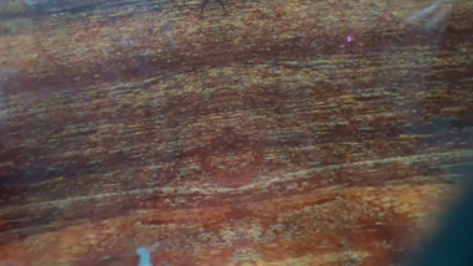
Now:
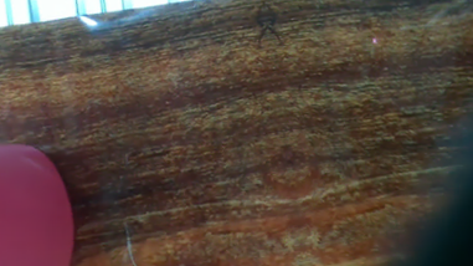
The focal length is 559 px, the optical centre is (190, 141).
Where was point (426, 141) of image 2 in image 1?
[385, 127]
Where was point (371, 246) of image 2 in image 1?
[320, 243]
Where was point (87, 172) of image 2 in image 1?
[2, 150]
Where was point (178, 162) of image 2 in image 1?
[106, 142]
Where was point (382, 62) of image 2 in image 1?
[339, 39]
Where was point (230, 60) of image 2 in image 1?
[168, 30]
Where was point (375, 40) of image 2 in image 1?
[331, 13]
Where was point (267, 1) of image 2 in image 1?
out of view
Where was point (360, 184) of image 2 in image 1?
[309, 173]
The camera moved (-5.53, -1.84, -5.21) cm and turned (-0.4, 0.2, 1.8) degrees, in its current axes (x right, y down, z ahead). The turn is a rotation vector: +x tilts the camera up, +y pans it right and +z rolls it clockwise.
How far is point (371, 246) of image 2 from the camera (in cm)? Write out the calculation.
Match in image 1: (320, 243)
Lens distortion: small
Corrected for the turn = (320, 243) rotated by (0.4, -0.2, -1.8) degrees = (321, 235)
Shift in x = 321 - 371 = -50 px
Pixels from centre = 321 - 190 = 131 px
Depth = (focal length × move right - pixels from centre × move ahead) / shift = (559 × (-5.53) - 131 × (-5.21)) / (-50) = (-3091.27 - (-682.51)) / (-50) = -2408.76 / (-50) = 48.2 cm
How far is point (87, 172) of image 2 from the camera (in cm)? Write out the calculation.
Match in image 1: (2, 150)
Lens distortion: small
Corrected for the turn = (2, 150) rotated by (0.4, -0.2, -1.8) degrees = (0, 152)
Shift in x = 0 - 87 = -87 px
Pixels from centre = 0 - 190 = -190 px
Depth = (focal length × move right - pixels from centre × move ahead) / shift = (559 × (-5.53) - (-190) × (-5.21)) / (-87) = (-3091.27 - 989.9) / (-87) = -4081.17 / (-87) = 46.9 cm
